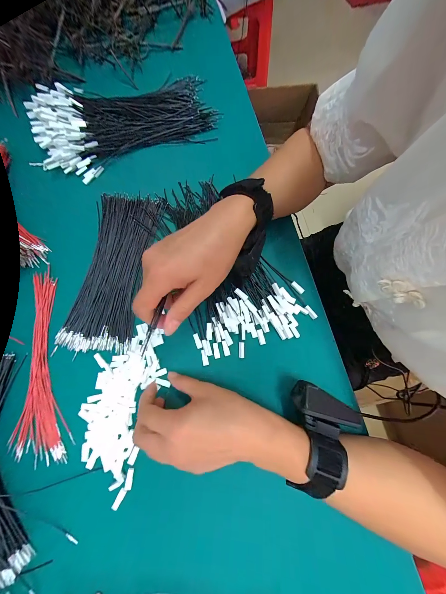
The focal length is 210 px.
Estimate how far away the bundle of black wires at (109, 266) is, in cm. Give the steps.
Edges: (138, 196), (86, 351)
Actual size: about 22.5 cm
Apparent size = sqrt((138 - 86)^2 + (351 - 196)^2) = 163 px
Distance = focal length * actual size / apparent size = 210 * 22.5 / 163 = 29.0 cm
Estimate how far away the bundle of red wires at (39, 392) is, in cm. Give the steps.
Edges: (48, 267), (20, 459)
Actual size: about 24.6 cm
Apparent size = sqrt((48 - 20)^2 + (459 - 267)^2) = 194 px
Distance = focal length * actual size / apparent size = 210 * 24.6 / 194 = 26.6 cm
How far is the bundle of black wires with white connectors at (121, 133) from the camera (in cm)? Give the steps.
Edges: (29, 124), (218, 118)
Actual size: about 30.0 cm
Apparent size = sqrt((218 - 29)^2 + (124 - 118)^2) = 189 px
Distance = focal length * actual size / apparent size = 210 * 30.0 / 189 = 33.3 cm
